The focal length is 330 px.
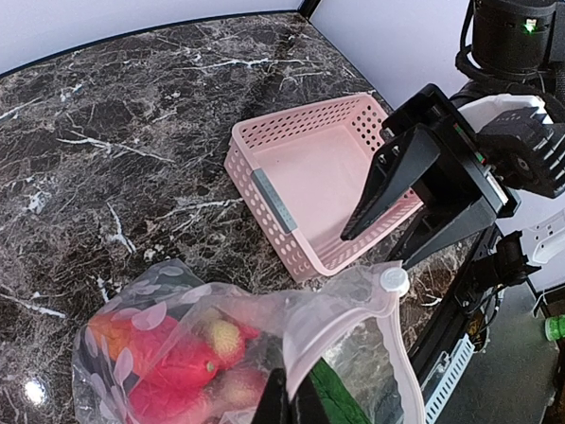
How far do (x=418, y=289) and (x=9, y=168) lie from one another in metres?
0.63

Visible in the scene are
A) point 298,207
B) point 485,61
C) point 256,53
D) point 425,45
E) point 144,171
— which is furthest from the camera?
point 425,45

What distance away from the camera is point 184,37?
0.53 meters

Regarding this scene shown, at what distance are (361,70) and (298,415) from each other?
85.7cm

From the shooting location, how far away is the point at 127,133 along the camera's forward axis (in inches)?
15.90

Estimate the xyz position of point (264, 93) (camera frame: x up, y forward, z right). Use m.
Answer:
(0.209, 0.546, -0.032)

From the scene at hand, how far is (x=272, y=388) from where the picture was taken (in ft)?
0.26

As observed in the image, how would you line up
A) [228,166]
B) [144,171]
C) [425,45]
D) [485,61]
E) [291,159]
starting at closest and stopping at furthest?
1. [485,61]
2. [144,171]
3. [228,166]
4. [291,159]
5. [425,45]

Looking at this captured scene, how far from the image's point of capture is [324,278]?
437 millimetres

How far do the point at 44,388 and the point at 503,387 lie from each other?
0.76 m

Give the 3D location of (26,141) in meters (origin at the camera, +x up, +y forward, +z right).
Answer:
(0.093, 0.334, -0.342)

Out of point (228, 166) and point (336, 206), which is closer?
point (228, 166)

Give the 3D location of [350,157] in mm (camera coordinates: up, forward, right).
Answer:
(95, 558, 120)

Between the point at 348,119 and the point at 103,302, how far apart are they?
49.2cm

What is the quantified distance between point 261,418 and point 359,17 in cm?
86.6

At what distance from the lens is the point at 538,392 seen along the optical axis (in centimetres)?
53.4

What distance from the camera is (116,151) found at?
1.270 feet

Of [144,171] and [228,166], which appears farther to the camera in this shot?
[228,166]

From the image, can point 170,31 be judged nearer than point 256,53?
Yes

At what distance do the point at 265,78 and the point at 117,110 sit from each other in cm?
27.6

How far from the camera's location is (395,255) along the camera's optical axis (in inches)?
7.89

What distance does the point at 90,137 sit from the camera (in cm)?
37.8

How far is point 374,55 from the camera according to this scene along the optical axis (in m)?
0.74
